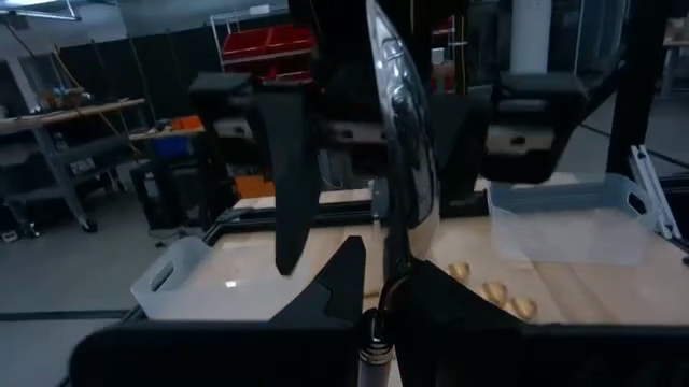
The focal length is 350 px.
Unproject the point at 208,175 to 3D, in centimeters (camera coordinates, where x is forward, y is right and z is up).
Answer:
(282.9, -112.6, 17.0)

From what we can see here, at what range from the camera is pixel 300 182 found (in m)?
0.147

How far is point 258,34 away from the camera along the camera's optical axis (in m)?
3.644

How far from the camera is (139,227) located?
10.181 ft

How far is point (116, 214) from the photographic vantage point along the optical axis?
136.37 inches

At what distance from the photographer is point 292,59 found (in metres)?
3.519

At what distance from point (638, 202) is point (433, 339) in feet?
1.868

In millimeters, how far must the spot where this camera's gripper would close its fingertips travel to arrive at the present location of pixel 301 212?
48

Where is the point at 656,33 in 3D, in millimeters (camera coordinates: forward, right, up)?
(482, 432, 227)

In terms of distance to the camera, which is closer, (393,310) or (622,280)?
(393,310)

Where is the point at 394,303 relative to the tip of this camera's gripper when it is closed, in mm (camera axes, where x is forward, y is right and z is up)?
(-23, 2, -8)

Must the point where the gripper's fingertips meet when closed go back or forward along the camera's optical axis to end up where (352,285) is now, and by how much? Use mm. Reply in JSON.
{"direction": "back", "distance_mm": 37}

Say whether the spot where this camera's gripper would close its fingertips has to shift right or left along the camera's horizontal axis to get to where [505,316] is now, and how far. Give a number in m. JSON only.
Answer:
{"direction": "right", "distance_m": 0.018}

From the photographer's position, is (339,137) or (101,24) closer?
(339,137)

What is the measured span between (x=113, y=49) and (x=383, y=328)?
5277mm

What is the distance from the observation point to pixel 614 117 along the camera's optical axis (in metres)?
0.556

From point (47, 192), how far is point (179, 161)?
1.332 metres

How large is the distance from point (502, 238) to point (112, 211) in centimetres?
406.0

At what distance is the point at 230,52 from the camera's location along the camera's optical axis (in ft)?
12.318

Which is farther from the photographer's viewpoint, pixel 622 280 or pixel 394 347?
pixel 622 280

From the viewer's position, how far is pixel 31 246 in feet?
9.844

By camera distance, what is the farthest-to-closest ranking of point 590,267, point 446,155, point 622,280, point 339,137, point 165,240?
point 165,240, point 590,267, point 622,280, point 339,137, point 446,155

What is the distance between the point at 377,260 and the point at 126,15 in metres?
5.398

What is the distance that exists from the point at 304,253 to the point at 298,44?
3.300m

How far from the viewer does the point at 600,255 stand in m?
0.471

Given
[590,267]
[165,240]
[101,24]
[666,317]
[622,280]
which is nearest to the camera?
[666,317]

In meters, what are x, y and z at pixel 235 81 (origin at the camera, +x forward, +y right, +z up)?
(0.169, -0.054, 0.056)
